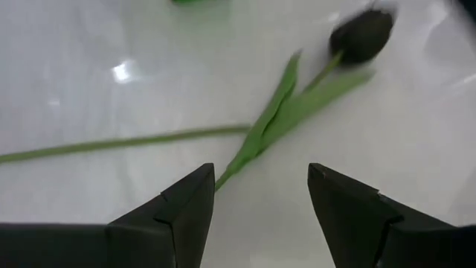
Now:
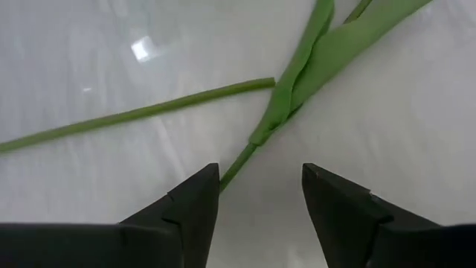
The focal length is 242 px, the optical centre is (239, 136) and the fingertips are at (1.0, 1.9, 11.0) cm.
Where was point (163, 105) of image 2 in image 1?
[158, 136]
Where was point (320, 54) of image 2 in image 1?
[282, 113]
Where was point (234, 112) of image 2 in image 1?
[214, 148]
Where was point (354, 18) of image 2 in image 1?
[310, 89]
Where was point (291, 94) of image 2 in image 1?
[260, 137]
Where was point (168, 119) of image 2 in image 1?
[160, 147]
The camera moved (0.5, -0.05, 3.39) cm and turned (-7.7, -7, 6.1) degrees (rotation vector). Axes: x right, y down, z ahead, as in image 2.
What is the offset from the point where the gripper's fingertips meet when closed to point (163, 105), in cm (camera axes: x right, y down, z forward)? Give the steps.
Same point in image 1: (158, 136)
Lens distortion: small
Corrected for the turn = (158, 136) rotated by (7.7, 7, -6.1) degrees = (188, 111)
Disparity in x = 188 - 163 = 25 px
Pixels from centre = 188 - 239 = -51 px
Depth = (focal length * move right - pixels from centre * move ahead) / disparity = (242 * 0.5 - (-51) * 3.39) / 25 = (121 - (-172.89)) / 25 = 293.89 / 25 = 11.8 cm
Right of the camera = (x - centre x) * depth / focal length = (163 - 239) * 11.8 / 242 = -3.7 cm
Down from the camera = (y - centre y) * depth / focal length = (105 - 136) * 11.8 / 242 = -1.5 cm
Offset = (right, down, depth) - fingertips = (-3.7, -1.5, 11.8) - (1.0, 1.9, 11.0) = (-4.7, -3.4, 0.8) cm
Between the fingers? no
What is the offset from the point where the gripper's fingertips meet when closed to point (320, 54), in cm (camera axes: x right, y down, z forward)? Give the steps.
Same point in image 1: (282, 113)
Lens distortion: small
Corrected for the turn = (282, 113) rotated by (7.7, 7, -6.1) degrees = (310, 72)
Disparity in y = 72 - 54 = 18 px
Pixels from centre = 72 - 136 = -64 px
Depth = (focal length * move down - pixels from centre * move ahead) / disparity = (242 * (-0.05) - (-64) * 3.39) / 18 = (-12.1 - (-216.96)) / 18 = 204.86 / 18 = 11.4 cm
Right of the camera = (x - centre x) * depth / focal length = (320 - 239) * 11.4 / 242 = 3.8 cm
Down from the camera = (y - centre y) * depth / focal length = (54 - 136) * 11.4 / 242 = -3.9 cm
Offset = (right, down, depth) - fingertips = (3.8, -3.9, 11.4) - (1.0, 1.9, 11.0) = (2.8, -5.8, 0.4) cm
Between the fingers? no
